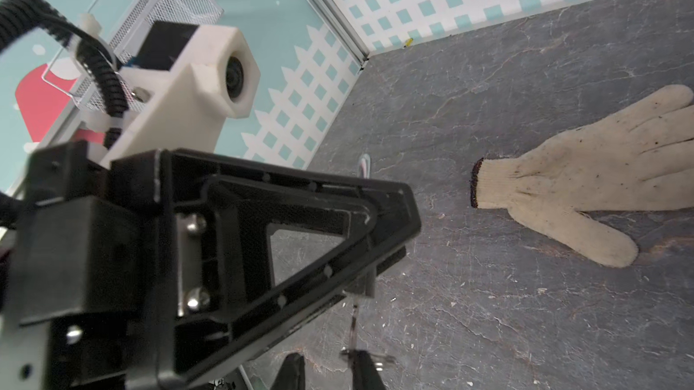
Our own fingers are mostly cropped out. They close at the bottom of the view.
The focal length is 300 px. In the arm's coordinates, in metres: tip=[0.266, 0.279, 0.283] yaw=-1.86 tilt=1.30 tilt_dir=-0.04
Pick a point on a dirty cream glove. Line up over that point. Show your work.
Dirty cream glove: at (626, 162)
Spot straight below the gripper: (325, 374)
Error right in the image ≈ 0.166 m
Error up in the image ≈ 0.192 m
Image right, in the arm's axes = (cos(yaw), sin(yaw)) = (cos(-1.86), sin(-1.86)) = (-0.285, -0.958)
Image up, in the arm's axes = (-sin(yaw), cos(yaw)) = (0.958, -0.285)
Move = error right · image right + error up · image up = 0.166 · (-0.285, -0.958) + 0.192 · (0.958, -0.285) = (0.137, -0.214) m
Target = tip + move = (0.266, 0.279) + (0.137, -0.214) = (0.403, 0.065) m
Length of the move = √(0.137² + (-0.214)²) = 0.254 m
Already lined up (within 0.02 m)? 0.254 ≥ 0.02, so no
